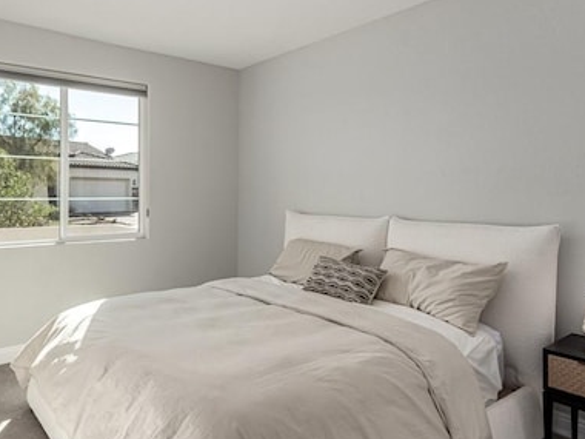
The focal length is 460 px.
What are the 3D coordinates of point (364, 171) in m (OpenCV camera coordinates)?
(0.55, -0.38, 3.75)

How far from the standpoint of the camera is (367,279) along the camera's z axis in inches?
117

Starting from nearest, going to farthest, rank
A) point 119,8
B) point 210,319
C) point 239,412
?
point 239,412 → point 210,319 → point 119,8

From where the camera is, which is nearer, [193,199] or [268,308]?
[268,308]

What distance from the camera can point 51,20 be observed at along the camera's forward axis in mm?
3281

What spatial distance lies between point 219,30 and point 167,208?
5.60 ft

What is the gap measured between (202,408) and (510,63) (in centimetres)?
263

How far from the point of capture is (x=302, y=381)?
173 cm

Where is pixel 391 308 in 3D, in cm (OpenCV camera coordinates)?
(57, 52, 283)

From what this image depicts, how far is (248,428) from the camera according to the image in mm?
1455

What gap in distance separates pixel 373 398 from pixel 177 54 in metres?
3.58

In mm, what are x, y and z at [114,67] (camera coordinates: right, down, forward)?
(-1578, -1352, 3893)

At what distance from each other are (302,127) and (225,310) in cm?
211

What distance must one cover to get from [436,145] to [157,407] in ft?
8.29

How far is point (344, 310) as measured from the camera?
2614mm

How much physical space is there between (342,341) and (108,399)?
1024 millimetres

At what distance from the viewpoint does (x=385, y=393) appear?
185cm

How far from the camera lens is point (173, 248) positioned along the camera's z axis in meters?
4.41

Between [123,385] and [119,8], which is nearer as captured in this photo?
[123,385]

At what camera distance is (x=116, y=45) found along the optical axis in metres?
3.88

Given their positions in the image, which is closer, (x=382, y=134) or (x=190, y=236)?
(x=382, y=134)

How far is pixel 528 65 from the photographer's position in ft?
9.33

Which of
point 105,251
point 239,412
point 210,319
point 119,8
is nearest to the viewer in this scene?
point 239,412
